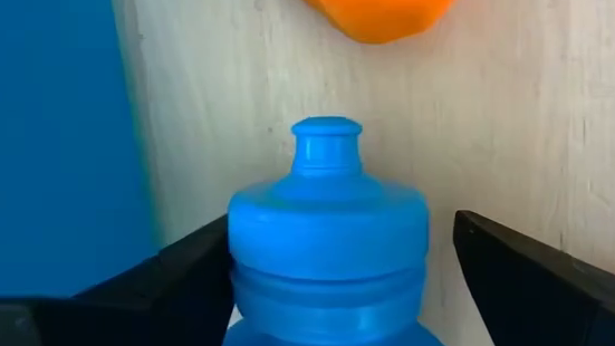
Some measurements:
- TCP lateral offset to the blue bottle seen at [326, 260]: 0.7 cm to the left
